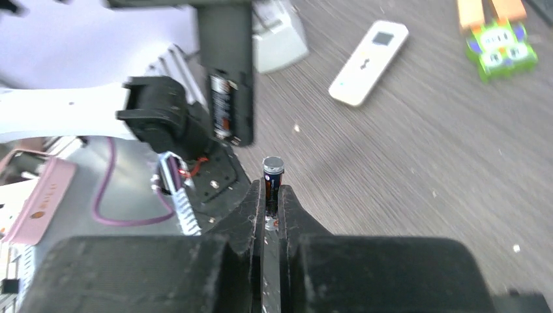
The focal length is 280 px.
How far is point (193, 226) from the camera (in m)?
0.417
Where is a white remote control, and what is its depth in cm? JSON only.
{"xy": [381, 44], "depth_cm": 38.1}
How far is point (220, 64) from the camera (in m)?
0.175
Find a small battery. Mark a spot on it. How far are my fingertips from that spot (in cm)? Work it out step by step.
Where the fingertips would meet: at (272, 189), depth ~ 14.9 cm
Small battery: at (222, 89), depth ~ 18.4 cm
Forward = object depth - fingertip depth = 18.4 - 14.9 = 3.5 cm
Right of the fingertips ~ -3.4 cm
Down from the fingertips ~ -6.1 cm
Distance = sqrt(forward**2 + right**2 + down**2) = sqrt(3.5**2 + (-3.4)**2 + (-6.1)**2) = 7.8 cm
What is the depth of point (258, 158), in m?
0.421
